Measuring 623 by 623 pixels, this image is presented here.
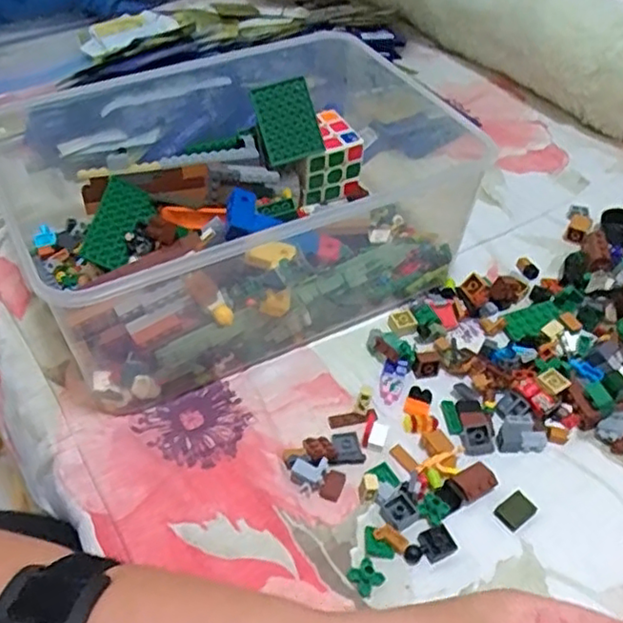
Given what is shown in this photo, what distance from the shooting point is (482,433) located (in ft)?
1.327

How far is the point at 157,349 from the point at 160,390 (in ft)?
0.090

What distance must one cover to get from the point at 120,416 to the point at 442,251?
27.3 cm

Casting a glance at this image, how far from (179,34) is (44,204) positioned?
286 mm

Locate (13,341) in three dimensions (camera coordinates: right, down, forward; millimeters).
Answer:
(-214, 22, 458)

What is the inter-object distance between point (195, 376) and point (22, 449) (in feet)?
0.400

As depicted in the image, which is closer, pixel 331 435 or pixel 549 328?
pixel 331 435

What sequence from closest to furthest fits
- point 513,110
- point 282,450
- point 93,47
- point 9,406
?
point 282,450 < point 9,406 < point 513,110 < point 93,47

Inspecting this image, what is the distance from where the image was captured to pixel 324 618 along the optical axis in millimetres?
234

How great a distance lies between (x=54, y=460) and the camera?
1.297 feet

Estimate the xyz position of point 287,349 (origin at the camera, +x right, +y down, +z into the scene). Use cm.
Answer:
(-1.7, 2.7, 45.8)

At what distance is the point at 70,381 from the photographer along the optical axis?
43.4 centimetres

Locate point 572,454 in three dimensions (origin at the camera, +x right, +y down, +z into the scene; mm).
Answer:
(163, 89, 398)

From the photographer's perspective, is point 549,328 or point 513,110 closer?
point 549,328

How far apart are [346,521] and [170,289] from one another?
0.633 ft

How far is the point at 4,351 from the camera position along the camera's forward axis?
459 millimetres

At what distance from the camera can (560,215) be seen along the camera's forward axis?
1.876 feet

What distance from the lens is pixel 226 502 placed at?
0.370 metres

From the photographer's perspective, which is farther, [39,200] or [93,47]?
[93,47]

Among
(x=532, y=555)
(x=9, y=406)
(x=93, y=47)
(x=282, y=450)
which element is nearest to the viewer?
(x=532, y=555)

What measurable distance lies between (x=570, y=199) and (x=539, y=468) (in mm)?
296

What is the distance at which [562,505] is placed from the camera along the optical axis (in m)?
0.374

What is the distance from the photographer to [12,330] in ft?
1.521
